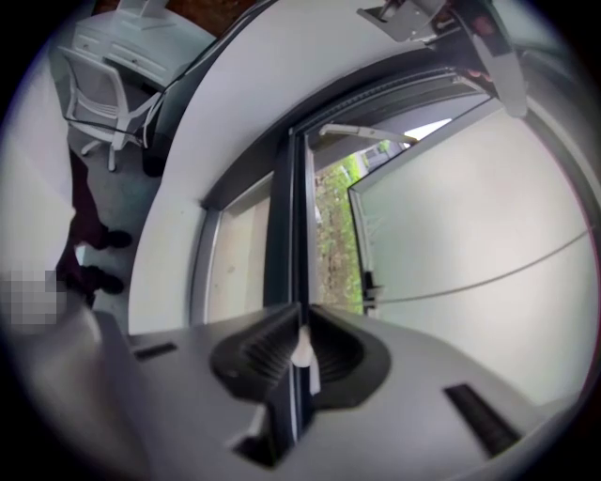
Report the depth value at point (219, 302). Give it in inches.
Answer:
It's roughly 26.1in from the lens.
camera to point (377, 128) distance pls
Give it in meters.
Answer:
Around 0.328m.
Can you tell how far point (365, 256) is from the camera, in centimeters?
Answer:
It's roughly 45.2cm from the lens.
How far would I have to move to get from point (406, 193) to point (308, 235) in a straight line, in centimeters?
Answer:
Roughly 38.3cm.
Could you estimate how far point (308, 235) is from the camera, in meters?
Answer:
0.235m.
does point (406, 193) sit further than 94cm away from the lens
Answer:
Nope
